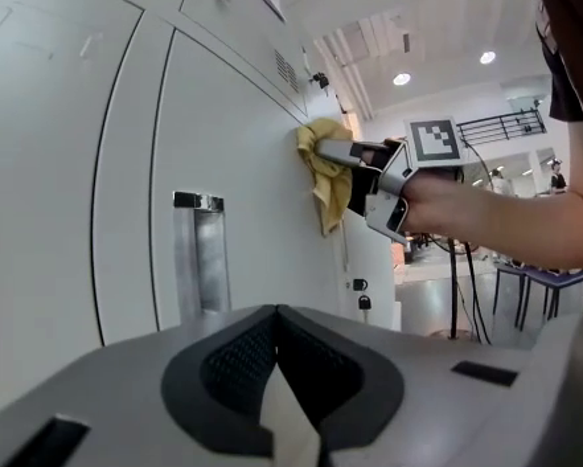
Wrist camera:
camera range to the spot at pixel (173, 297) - 11 centimeters
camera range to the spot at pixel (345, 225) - 44 centimeters
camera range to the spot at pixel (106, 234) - 8 centimeters
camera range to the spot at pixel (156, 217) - 10 centimeters
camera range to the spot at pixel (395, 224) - 24 centimeters
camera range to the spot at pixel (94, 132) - 7 centimeters
